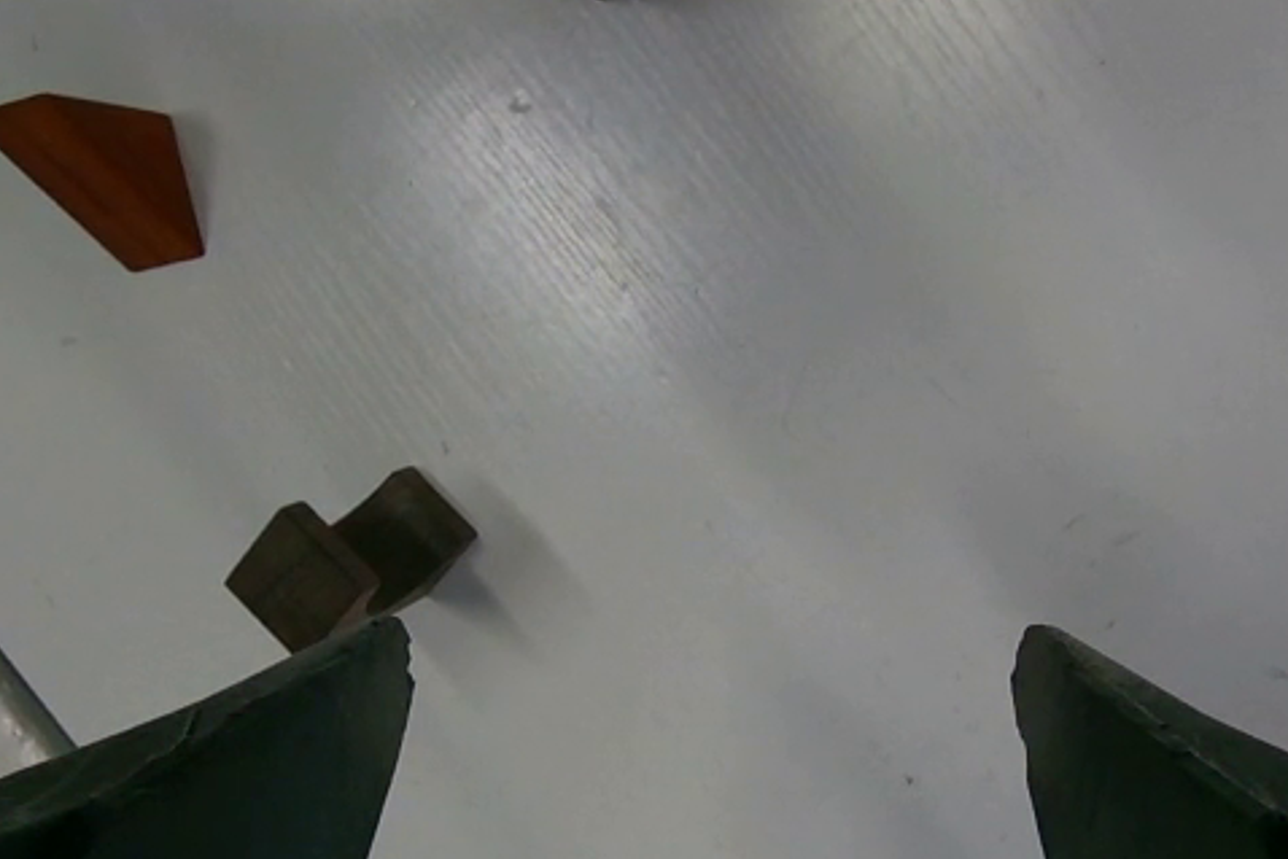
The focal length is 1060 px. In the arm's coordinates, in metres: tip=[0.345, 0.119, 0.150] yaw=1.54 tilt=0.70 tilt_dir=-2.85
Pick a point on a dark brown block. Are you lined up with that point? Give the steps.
Dark brown block: at (106, 162)
Spot straight below the gripper: (865, 473)
Error right in the image ≈ -0.211 m
Error up in the image ≈ 0.082 m
Image right, in the arm's axes = (cos(yaw), sin(yaw)) = (cos(1.54), sin(1.54)) = (0.031, 1.000)
Image up, in the arm's axes = (-sin(yaw), cos(yaw)) = (-1.000, 0.031)
Move = error right × image right + error up × image up = -0.211 × (0.031, 1.000) + 0.082 × (-1.000, 0.031) = (-0.089, -0.208) m
Target = tip + move = (0.345, 0.119) + (-0.089, -0.208) = (0.256, -0.089) m
Length of the move = √((-0.089)² + (-0.208)²) = 0.226 m
Lined up (within 0.02 m)? 0.226 ≥ 0.02, so no
